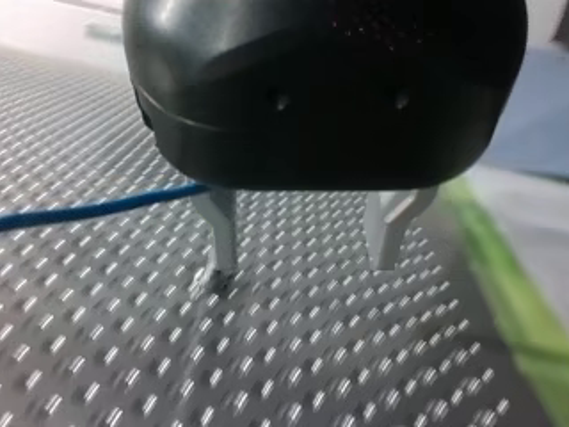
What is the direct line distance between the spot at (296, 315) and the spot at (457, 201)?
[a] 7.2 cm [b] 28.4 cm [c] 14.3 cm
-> [b]
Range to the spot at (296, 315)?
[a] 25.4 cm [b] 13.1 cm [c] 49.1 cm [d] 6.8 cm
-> [a]
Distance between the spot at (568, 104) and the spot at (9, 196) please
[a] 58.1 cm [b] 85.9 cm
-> [b]
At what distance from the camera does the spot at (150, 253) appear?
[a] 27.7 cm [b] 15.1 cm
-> [a]
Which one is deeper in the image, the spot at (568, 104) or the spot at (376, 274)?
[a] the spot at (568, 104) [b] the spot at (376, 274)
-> [a]
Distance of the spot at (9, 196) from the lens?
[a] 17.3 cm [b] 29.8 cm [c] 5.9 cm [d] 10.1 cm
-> [b]
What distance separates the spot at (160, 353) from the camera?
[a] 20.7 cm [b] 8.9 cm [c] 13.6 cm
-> [a]
